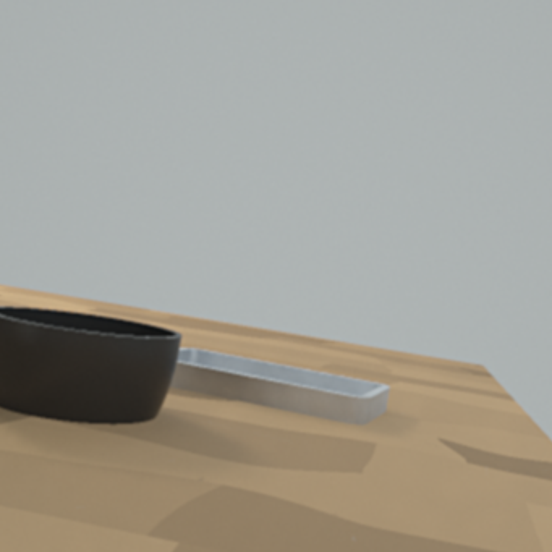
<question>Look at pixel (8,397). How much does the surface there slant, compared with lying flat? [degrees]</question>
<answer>74</answer>
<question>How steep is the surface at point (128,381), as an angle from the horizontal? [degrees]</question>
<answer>83</answer>
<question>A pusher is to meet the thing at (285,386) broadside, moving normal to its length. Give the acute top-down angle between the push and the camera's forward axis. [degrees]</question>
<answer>18</answer>
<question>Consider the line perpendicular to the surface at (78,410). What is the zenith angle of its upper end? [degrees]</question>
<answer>74</answer>
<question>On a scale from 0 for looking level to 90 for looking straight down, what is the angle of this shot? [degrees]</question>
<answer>1</answer>
